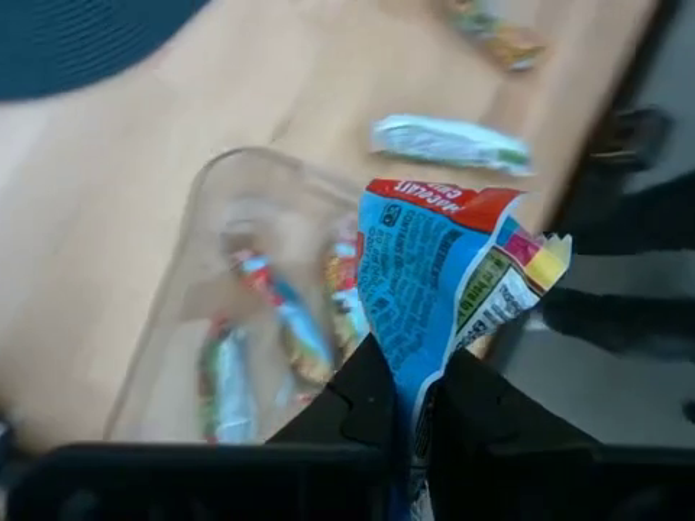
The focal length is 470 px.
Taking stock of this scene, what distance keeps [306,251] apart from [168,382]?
5.60 inches

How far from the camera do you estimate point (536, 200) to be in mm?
424

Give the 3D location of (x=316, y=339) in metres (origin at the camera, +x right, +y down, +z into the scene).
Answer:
(-0.023, 0.058, 0.343)

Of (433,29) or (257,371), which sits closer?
(257,371)

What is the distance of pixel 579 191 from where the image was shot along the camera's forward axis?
1.354ft

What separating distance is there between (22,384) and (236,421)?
15.0 cm

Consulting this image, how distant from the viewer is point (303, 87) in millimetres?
365

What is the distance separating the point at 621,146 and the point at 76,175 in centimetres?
42.3

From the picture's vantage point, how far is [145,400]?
338mm

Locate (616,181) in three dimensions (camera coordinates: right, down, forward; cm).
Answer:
(22.3, -6.5, 39.1)

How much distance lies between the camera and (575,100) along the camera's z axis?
432mm

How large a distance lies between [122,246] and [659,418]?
1.326 m

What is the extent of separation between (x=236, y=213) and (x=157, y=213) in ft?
0.187

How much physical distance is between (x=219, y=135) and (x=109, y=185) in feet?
0.284

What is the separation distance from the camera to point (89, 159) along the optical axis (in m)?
0.326

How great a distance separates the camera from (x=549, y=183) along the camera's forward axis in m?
0.427

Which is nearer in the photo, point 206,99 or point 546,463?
point 546,463

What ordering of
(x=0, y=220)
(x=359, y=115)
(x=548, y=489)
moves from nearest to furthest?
(x=548, y=489), (x=0, y=220), (x=359, y=115)

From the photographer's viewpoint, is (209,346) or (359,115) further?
(359,115)

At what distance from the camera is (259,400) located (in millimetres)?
343

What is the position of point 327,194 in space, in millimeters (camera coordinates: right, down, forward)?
(-16, -52, 372)

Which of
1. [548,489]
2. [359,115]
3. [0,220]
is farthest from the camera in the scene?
[359,115]

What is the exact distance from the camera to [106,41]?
325 millimetres
